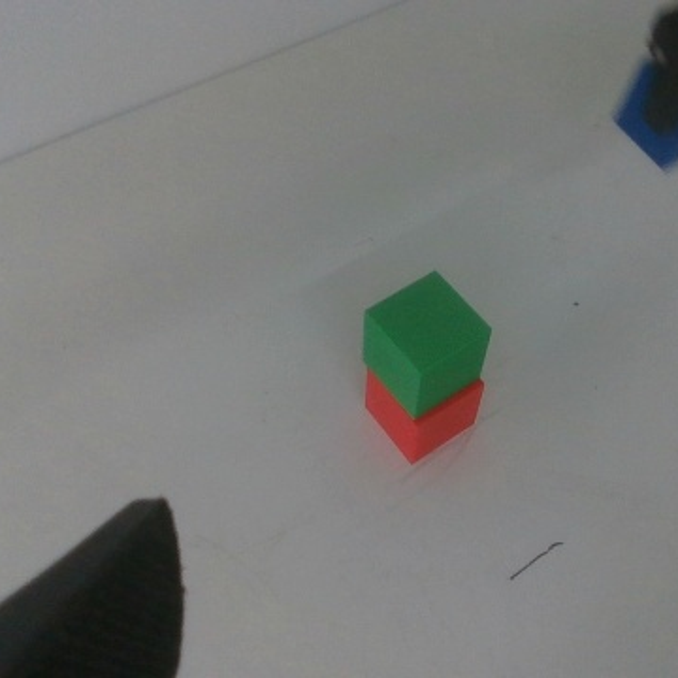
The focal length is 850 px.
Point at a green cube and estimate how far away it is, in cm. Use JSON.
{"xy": [426, 330], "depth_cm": 45.0}
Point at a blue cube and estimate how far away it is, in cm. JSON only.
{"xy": [669, 147], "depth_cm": 47.6}
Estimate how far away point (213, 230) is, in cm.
63.0
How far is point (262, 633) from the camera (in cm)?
46.6
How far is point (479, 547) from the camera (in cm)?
50.0
